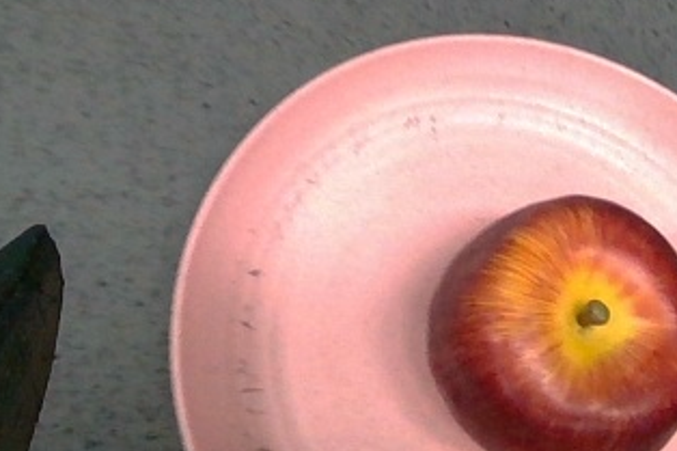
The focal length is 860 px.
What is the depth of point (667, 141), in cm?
33.8
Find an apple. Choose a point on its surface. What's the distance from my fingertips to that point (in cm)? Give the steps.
Where the fingertips would meet: pixel (417, 258), depth ~ 10.2 cm
Apple: pixel (570, 331), depth ~ 23.6 cm
Ahead = object depth - fingertip depth = 23.6 - 10.2 = 13.4 cm
Right of the fingertips ~ 5.6 cm
Down from the fingertips ~ 4.5 cm
Distance = sqrt(ahead**2 + right**2 + down**2) = sqrt(13.4**2 + 5.6**2 + 4.5**2) = 15.2 cm
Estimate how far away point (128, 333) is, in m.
0.303
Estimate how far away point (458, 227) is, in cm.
32.6
